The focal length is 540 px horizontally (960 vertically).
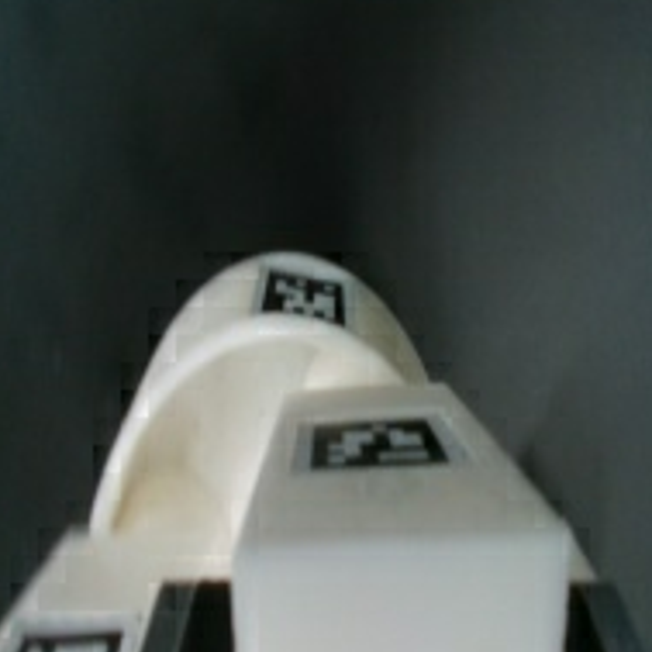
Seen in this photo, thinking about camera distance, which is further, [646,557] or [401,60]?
[646,557]

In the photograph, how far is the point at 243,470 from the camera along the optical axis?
159 millimetres

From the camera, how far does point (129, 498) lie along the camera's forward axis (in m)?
0.152

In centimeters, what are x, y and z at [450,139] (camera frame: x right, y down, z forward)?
(3.4, -2.9, 14.8)

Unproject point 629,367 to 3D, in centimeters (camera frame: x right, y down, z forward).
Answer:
(9.1, 0.7, 16.0)

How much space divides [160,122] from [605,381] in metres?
0.135

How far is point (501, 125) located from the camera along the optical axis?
0.485 ft

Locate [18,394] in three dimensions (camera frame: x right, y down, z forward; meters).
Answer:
(-0.089, 0.011, 0.162)

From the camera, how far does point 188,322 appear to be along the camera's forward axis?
0.506ft

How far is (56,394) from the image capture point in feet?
0.531

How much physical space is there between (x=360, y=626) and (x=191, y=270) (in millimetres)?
106

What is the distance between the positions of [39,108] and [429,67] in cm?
10.3

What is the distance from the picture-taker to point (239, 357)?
15.2cm

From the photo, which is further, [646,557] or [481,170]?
[646,557]

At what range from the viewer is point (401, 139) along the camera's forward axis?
0.487 feet

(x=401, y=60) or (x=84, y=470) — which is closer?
(x=401, y=60)

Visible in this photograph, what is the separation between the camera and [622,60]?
0.474 ft

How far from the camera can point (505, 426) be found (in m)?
0.163

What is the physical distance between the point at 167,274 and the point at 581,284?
0.389 feet
